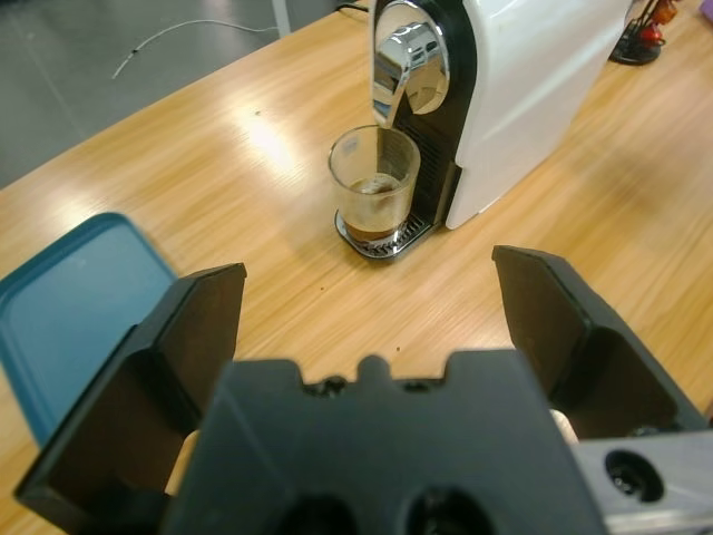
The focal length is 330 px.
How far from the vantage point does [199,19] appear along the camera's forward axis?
184.0 cm

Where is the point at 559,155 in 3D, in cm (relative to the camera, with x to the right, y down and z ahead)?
(23.6, -16.1, 39.8)

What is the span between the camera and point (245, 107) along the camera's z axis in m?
0.449

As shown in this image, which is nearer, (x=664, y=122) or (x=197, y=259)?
(x=197, y=259)

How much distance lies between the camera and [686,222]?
1.164 ft

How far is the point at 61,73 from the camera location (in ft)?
5.549

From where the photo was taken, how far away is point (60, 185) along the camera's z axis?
401 mm

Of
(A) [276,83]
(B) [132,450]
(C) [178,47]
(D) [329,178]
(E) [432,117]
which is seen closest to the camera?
(B) [132,450]

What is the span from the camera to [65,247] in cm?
36.0

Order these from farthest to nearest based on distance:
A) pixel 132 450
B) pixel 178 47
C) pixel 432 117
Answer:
pixel 178 47 → pixel 432 117 → pixel 132 450

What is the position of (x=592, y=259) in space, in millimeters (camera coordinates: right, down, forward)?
(235, -31, 340)

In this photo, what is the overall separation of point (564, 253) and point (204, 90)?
512 millimetres

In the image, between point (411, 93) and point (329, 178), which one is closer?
point (411, 93)

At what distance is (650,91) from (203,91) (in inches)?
24.43

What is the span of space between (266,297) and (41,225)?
292 millimetres

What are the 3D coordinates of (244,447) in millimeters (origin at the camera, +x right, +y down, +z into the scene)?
(-17, 22, 46)

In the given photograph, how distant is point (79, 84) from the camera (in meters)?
1.642

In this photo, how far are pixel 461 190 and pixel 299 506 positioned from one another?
29.3cm

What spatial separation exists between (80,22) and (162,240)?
2648 millimetres

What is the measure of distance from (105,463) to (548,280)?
108 mm

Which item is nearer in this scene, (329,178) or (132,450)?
(132,450)

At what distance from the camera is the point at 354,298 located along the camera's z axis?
0.330 meters

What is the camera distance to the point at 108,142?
42.9cm
